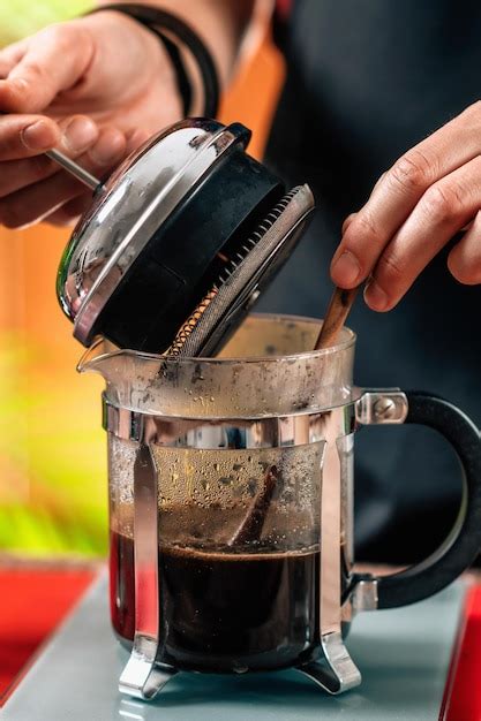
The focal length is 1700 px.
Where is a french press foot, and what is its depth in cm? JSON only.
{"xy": [333, 666], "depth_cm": 67.4}
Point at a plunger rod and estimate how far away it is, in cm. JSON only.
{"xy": [75, 169], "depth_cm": 71.3}
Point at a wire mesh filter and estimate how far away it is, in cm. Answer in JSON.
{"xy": [245, 276], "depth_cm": 63.5}
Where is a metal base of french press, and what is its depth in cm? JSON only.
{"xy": [320, 672], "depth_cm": 67.9}
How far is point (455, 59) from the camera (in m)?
0.877
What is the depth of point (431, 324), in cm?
89.2
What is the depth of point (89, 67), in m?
0.825
